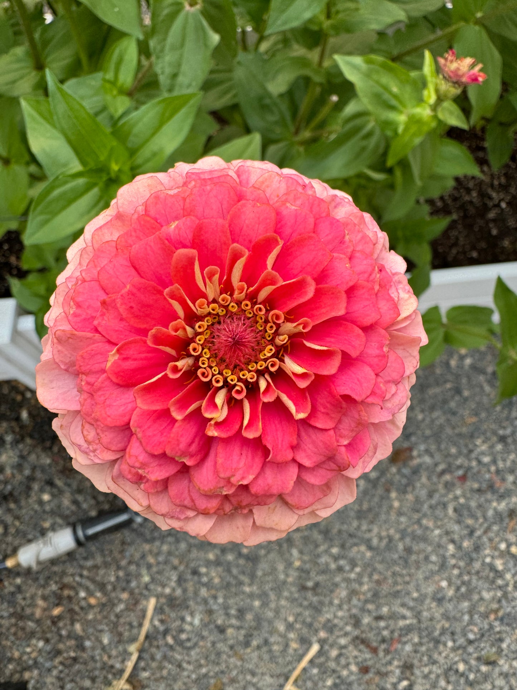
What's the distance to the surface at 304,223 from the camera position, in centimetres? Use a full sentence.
The depth of the surface at 304,223 is 21.7 centimetres.

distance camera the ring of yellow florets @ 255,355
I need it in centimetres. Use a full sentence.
The ring of yellow florets @ 255,355 is at a depth of 23.2 centimetres.

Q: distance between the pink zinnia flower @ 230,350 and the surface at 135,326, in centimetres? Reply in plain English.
Straight-line distance, the pink zinnia flower @ 230,350 to the surface at 135,326: 3.2 centimetres.

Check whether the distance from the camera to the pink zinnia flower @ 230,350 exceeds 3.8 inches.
yes

